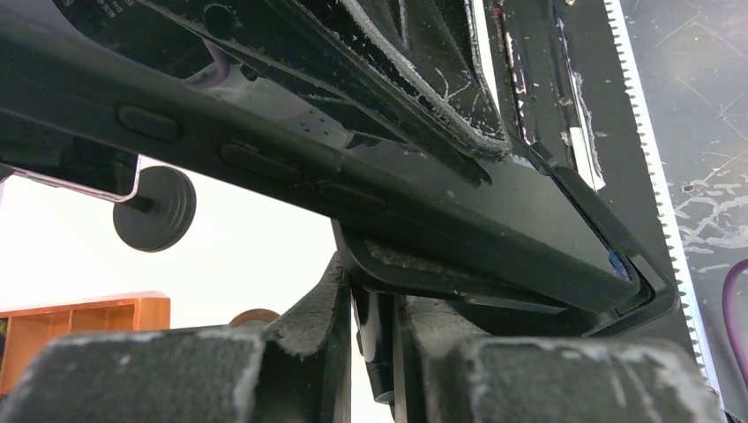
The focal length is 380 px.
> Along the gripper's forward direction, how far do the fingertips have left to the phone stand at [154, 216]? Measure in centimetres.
21.7 centimetres
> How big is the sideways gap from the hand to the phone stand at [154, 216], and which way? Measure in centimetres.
Left by 27.7 centimetres
